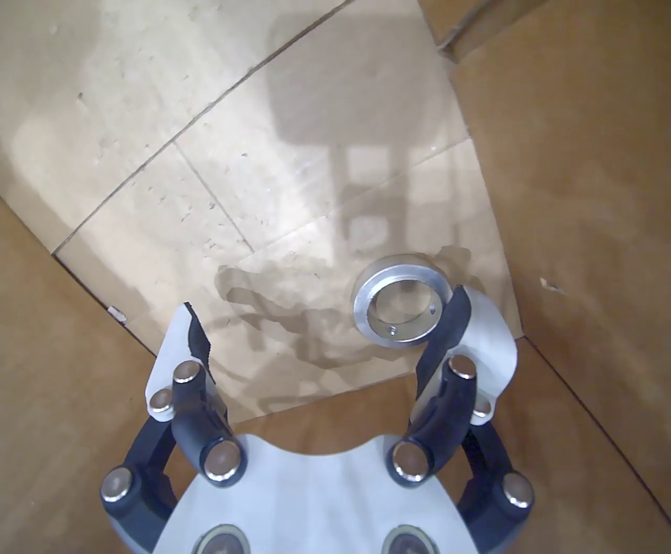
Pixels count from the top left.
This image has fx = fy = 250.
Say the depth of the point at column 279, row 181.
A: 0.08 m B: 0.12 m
B
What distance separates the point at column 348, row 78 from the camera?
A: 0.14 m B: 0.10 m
B
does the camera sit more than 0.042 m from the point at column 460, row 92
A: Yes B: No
A
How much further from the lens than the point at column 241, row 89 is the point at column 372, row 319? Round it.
0.04 m.
